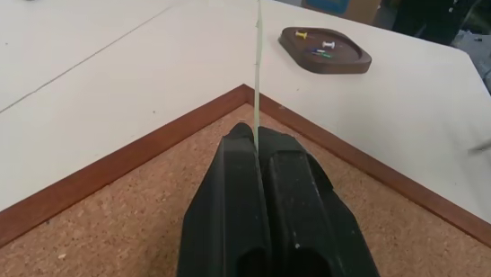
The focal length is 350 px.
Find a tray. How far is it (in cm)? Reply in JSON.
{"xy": [358, 58], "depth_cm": 39.7}
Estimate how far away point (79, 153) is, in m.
0.228
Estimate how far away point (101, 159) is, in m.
0.207
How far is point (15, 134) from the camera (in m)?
0.234
